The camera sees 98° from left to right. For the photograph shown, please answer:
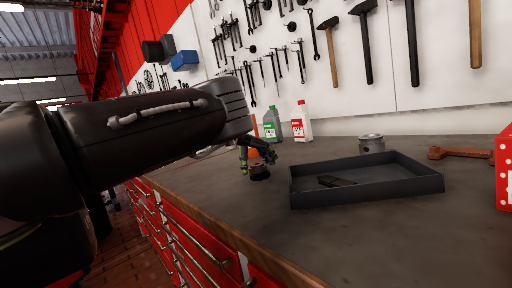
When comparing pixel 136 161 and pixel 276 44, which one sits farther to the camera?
pixel 276 44

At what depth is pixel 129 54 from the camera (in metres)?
3.973

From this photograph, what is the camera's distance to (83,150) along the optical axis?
0.174 metres

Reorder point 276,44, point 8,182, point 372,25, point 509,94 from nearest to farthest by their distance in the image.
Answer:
point 8,182
point 509,94
point 372,25
point 276,44

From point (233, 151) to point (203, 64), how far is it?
106.6 cm

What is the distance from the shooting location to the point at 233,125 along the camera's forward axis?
11.76 inches

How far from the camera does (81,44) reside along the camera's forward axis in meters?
9.469

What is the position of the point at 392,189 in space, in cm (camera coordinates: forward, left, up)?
(44.5, -27.4, -9.1)

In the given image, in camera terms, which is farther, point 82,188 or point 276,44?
point 276,44

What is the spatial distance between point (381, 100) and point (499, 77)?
330mm

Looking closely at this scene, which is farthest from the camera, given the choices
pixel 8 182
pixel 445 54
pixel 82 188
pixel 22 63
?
pixel 22 63

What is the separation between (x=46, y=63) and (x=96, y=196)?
15.639m

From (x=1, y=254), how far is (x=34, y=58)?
59.377 ft

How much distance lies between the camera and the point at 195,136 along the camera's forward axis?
258 mm

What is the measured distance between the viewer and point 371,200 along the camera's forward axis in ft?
1.495

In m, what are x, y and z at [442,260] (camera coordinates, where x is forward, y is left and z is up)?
(0.283, -0.238, -0.148)

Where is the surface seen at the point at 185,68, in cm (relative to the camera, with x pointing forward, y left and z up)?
(209.8, 66.6, 71.3)

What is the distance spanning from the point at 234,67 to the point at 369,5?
3.201 feet

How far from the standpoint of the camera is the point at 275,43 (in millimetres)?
1271

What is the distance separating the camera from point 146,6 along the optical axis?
105.37 inches

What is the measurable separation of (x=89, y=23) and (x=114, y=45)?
10.858ft

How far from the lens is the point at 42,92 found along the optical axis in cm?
1285.5

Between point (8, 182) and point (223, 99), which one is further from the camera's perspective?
point (223, 99)
